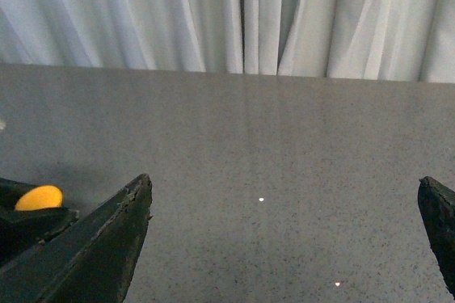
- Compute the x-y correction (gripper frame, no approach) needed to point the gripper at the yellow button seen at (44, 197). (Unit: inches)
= left by 8.6; down by 6.2
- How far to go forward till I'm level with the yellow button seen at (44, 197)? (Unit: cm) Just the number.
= 15.3
